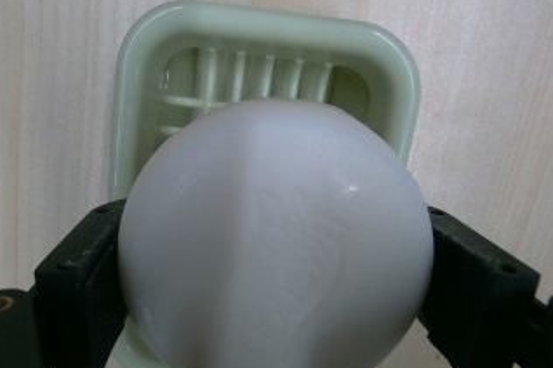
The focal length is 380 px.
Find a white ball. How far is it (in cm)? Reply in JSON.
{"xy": [275, 240], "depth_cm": 6.9}
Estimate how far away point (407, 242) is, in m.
0.07
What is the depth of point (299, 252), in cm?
6.9
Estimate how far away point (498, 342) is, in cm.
6.9
